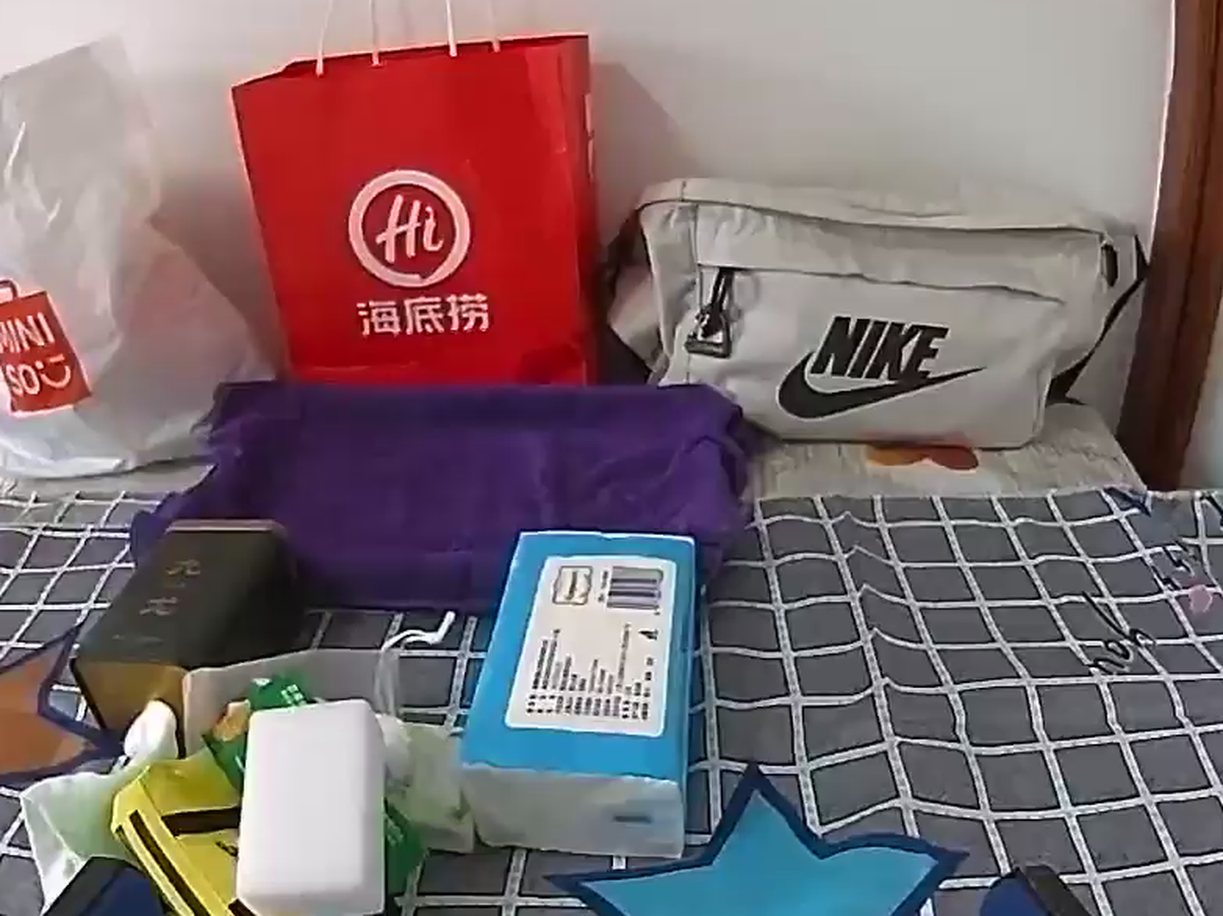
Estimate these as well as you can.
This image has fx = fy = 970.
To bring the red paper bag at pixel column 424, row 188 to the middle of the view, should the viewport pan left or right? left
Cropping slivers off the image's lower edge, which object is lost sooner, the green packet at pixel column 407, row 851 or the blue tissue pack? the green packet
